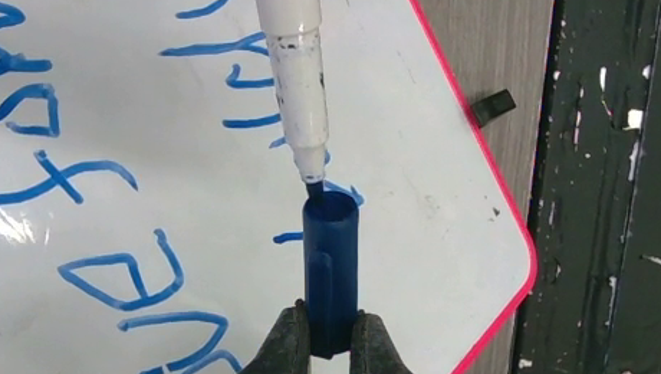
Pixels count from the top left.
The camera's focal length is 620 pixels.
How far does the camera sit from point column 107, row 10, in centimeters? 24.8 centimeters
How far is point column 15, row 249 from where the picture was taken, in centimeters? 20.5 centimeters
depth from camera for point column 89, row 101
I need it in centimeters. 23.4 centimeters
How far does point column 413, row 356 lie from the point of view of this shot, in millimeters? 305 millimeters
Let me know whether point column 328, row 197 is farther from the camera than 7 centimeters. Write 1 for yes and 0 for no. 1
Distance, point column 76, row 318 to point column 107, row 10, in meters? 0.119 meters
